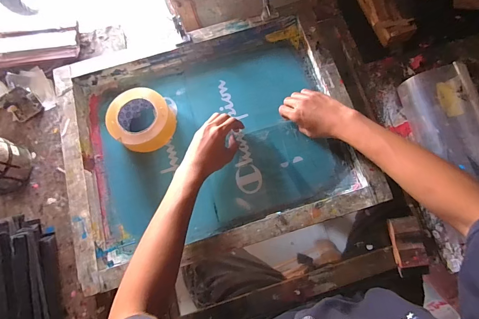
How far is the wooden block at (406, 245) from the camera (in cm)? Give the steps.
Endpoints: (409, 215), (421, 273)
Real span ≈ 10.7 cm
Span in the image = sqrt((421 - 409)^2 + (273 - 215)^2) = 59 px
Focal length ≈ 290 px
Depth = focal length * real span / span in the image = 290 * 10.7 / 59 = 52.6 cm
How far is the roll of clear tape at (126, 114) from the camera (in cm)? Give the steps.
Endpoints: (105, 120), (176, 120)
Real span ≈ 14.8 cm
Span in the image = 176 - 105 = 71 px
Depth = focal length * real span / span in the image = 290 * 14.8 / 71 = 60.5 cm
